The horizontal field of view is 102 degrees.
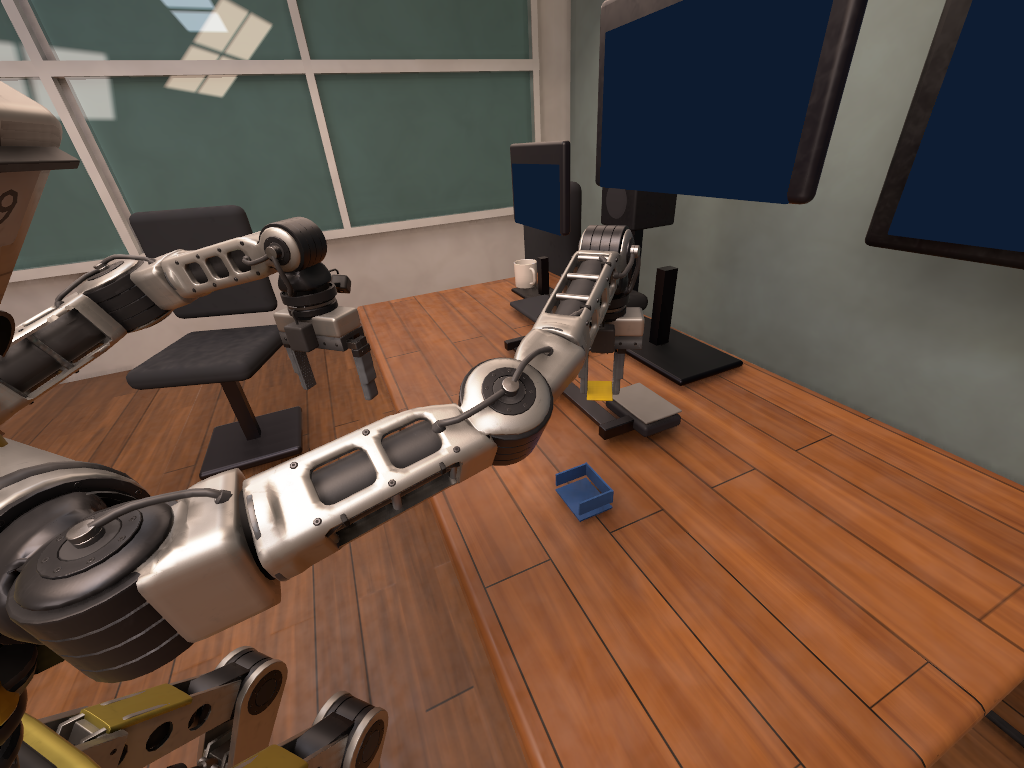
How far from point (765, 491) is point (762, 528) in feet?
0.275

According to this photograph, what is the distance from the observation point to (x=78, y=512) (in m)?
0.286

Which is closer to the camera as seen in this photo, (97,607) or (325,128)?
(97,607)

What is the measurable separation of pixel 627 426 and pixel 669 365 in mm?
299

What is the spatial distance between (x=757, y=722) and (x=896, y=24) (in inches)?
94.73

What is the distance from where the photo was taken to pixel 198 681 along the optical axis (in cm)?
71.4

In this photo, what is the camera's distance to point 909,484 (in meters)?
0.670

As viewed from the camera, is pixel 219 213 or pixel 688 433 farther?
pixel 219 213

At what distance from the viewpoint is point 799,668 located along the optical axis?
45.4 cm

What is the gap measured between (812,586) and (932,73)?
1516mm

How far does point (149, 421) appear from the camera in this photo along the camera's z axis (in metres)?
2.435

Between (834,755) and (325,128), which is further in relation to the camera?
(325,128)

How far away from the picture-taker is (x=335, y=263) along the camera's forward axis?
10.952ft

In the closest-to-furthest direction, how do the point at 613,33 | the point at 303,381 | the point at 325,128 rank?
the point at 303,381 → the point at 613,33 → the point at 325,128

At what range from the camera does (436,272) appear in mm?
3699

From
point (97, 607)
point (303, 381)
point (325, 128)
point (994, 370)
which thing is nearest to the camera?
point (97, 607)

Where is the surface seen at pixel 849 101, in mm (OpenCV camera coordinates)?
(1440, -1205, 1791)

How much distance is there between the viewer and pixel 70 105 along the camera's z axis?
2.417 m

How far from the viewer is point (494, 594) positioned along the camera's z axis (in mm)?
552

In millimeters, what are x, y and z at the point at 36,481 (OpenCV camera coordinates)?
(-339, 70, 299)

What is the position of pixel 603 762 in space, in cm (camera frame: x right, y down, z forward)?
(8.6, 35.8, 39.7)

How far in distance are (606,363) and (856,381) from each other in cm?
172.5

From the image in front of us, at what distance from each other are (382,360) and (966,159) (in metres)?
1.698
